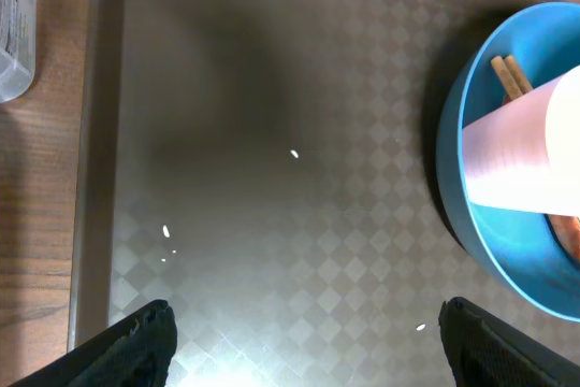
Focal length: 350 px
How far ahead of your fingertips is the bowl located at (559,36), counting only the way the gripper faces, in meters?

0.195

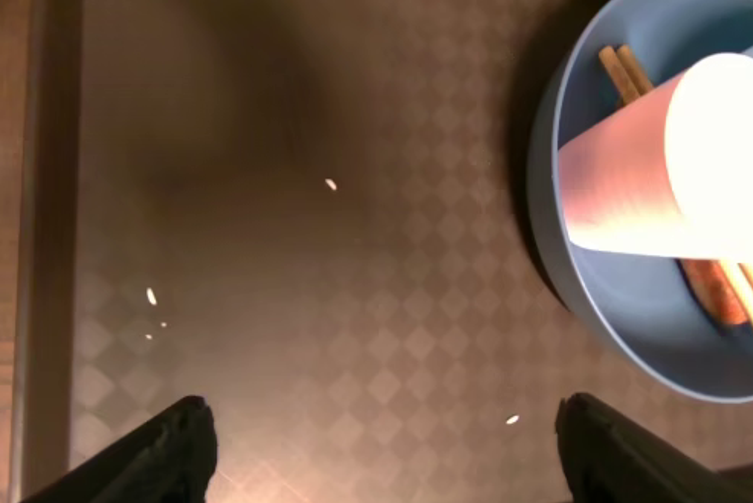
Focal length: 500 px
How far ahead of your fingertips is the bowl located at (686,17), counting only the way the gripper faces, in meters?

0.210

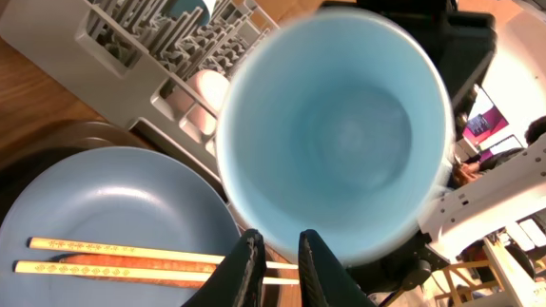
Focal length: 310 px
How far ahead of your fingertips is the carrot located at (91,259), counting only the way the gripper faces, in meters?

0.101

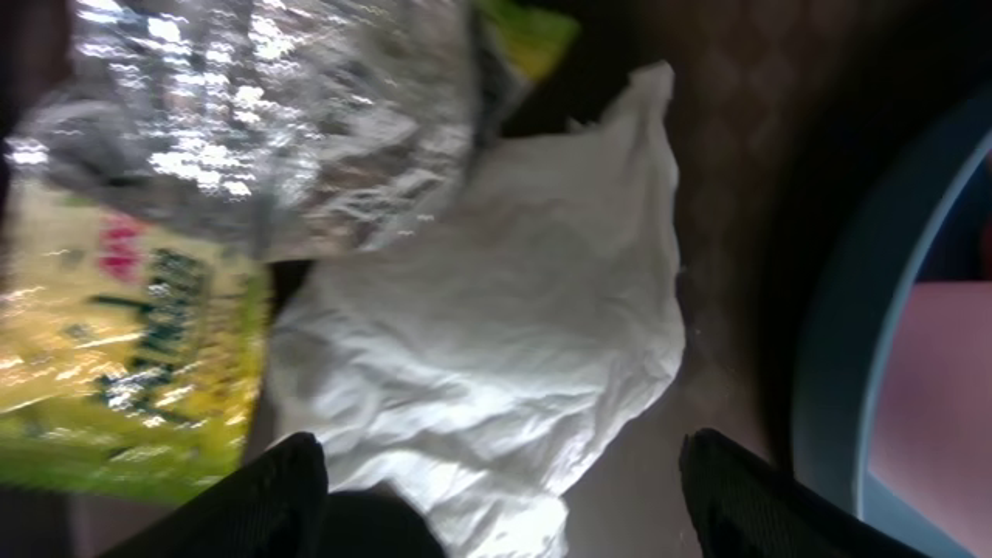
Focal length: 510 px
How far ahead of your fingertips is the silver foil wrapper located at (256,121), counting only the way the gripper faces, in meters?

0.039

